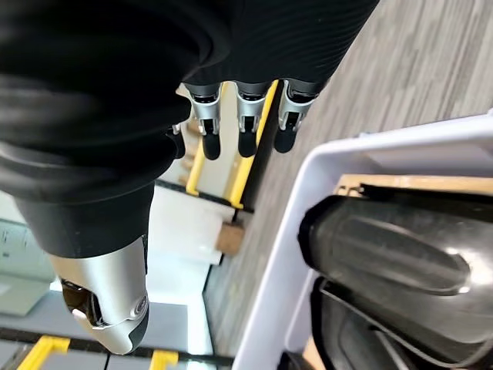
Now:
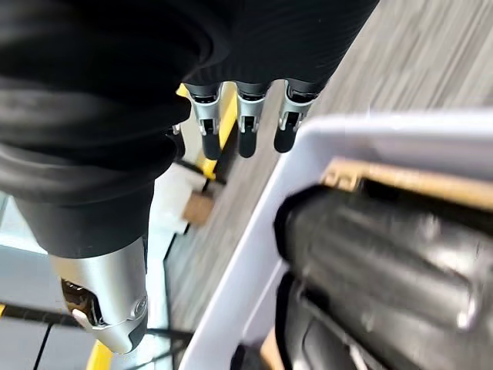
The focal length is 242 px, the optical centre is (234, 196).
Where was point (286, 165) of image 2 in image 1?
[302, 184]
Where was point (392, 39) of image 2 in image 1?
[392, 60]
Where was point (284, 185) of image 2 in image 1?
[303, 201]
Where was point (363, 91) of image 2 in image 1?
[373, 109]
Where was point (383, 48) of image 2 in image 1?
[385, 69]
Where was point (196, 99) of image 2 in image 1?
on the gripper
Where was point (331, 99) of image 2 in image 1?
[344, 120]
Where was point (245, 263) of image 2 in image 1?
[277, 276]
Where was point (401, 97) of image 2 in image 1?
[410, 110]
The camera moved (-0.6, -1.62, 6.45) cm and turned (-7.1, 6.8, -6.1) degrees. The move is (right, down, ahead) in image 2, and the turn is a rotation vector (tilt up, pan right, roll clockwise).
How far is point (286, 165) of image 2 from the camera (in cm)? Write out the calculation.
Match in image 1: (302, 184)
Lens distortion: small
Corrected for the turn = (302, 184) rotated by (7.1, -6.8, 6.1) degrees = (275, 160)
Shift in x = 275 − 286 = -11 px
Pixels from centre = 275 − 234 = 41 px
Depth = (focal length × move right − pixels from centre × move ahead) ÷ shift = (242 × (-0.6) − 41 × 6.45) ÷ (-11) = (-145.2 − 264.45) ÷ (-11) = -409.65 ÷ (-11) = 37.2 cm
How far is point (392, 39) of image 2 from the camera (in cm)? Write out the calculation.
Match in image 1: (392, 60)
Lens distortion: small
Corrected for the turn = (392, 60) rotated by (7.1, -6.8, 6.1) degrees = (378, 46)
Shift in x = 378 − 392 = -14 px
Pixels from centre = 378 − 234 = 144 px
Depth = (focal length × move right − pixels from centre × move ahead) ÷ shift = (242 × (-0.6) − 144 × 6.45) ÷ (-14) = (-145.2 − 928.8) ÷ (-14) = -1074 ÷ (-14) = 76.7 cm
